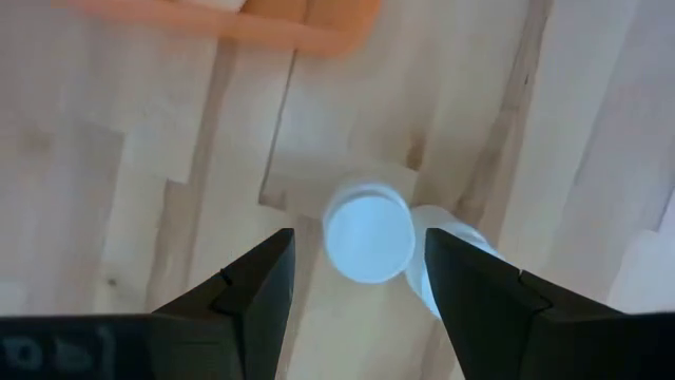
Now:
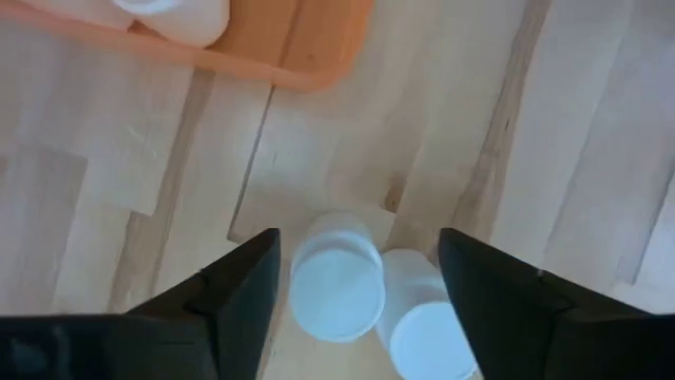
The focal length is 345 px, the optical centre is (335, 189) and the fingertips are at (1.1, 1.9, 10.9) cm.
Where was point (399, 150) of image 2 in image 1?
[416, 112]
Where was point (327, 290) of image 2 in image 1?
[359, 236]
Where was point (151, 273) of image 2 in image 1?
[189, 238]
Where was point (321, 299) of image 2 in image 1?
[354, 244]
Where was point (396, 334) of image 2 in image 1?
[423, 280]
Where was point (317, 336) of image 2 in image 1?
[354, 277]
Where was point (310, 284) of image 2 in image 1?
[343, 233]
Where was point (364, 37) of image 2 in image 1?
out of view
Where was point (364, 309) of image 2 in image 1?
[395, 253]
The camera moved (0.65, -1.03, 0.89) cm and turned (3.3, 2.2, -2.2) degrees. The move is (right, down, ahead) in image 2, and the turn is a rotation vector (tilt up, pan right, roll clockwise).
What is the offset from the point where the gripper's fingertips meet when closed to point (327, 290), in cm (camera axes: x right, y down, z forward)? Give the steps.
Same point in image 1: (359, 236)
Lens distortion: small
Corrected for the turn = (359, 236) rotated by (-3.3, -2.2, 2.2) degrees = (344, 257)
Shift in y = 257 − 290 = -33 px
Pixels from centre = 257 − 189 = 68 px
Depth = (focal length × move down − pixels from centre × move ahead) ÷ shift = (345 × (-1.03) − 68 × 0.89) ÷ (-33) = (-355.35 − 60.52) ÷ (-33) = -415.87 ÷ (-33) = 12.6 cm
Right of the camera = (x − centre x) × depth ÷ focal length = (327 − 335) × 12.6 ÷ 345 = -0.3 cm
Down from the camera = (y − centre y) × depth ÷ focal length = (290 − 189) × 12.6 ÷ 345 = 3.7 cm
From the fingertips = (right, down, depth) − fingertips = (-0.3, 3.7, 12.6) − (1.1, 1.9, 10.9) = (-1.4, 1.8, 1.7) cm
Between the fingers? no
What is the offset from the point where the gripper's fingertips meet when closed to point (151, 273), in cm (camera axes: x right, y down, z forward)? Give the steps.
Same point in image 1: (189, 238)
Lens distortion: small
Corrected for the turn = (189, 238) rotated by (-3.3, -2.2, 2.2) degrees = (169, 253)
Shift in y = 253 − 273 = -20 px
Pixels from centre = 253 − 189 = 64 px
Depth = (focal length × move down − pixels from centre × move ahead) ÷ shift = (345 × (-1.03) − 64 × 0.89) ÷ (-20) = (-355.35 − 56.96) ÷ (-20) = -412.31 ÷ (-20) = 20.6 cm
Right of the camera = (x − centre x) × depth ÷ focal length = (151 − 335) × 20.6 ÷ 345 = -11.0 cm
Down from the camera = (y − centre y) × depth ÷ focal length = (273 − 189) × 20.6 ÷ 345 = 5.0 cm
From the fingertips = (right, down, depth) − fingertips = (-11.0, 5.0, 20.6) − (1.1, 1.9, 10.9) = (-12.1, 3.1, 9.7) cm
Between the fingers? no
